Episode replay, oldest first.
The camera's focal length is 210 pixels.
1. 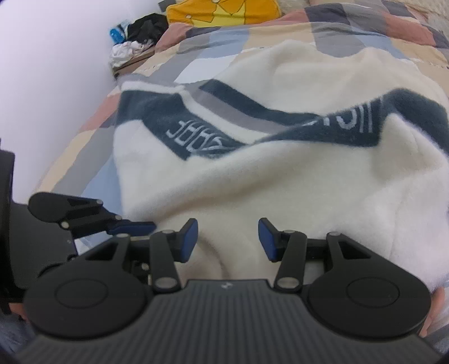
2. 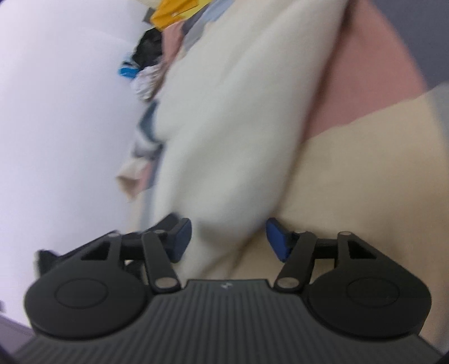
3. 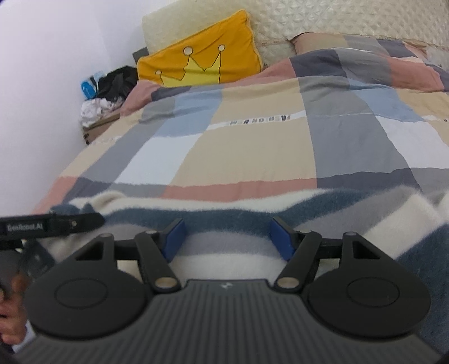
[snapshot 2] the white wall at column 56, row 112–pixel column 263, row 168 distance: 133.7 centimetres
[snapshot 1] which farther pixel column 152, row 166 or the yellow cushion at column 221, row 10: the yellow cushion at column 221, row 10
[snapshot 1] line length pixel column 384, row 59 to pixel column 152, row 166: 46.8 centimetres
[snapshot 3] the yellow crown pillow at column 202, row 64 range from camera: 81.1 centimetres
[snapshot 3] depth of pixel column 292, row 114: 43.9 centimetres
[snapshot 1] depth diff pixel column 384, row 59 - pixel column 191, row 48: -46.8 centimetres
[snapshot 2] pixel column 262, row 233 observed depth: 16.7 centimetres
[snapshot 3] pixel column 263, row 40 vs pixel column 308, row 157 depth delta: 50.9 centimetres
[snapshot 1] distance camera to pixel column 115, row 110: 54.6 centimetres
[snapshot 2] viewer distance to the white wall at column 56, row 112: 87.6 centimetres
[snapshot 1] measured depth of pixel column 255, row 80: 36.1 centimetres
